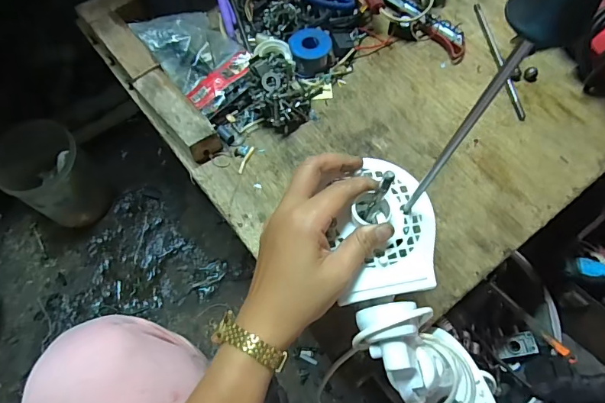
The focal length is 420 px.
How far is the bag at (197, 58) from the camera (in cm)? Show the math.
Endpoints: (130, 24), (216, 110)
Real span ~ 15.8 cm
Apparent span = sqrt((216 - 130)**2 + (110 - 24)**2) = 122 px
Distance from the camera = focal length * real span / apparent span = 420 * 15.8 / 122 = 54.4 cm
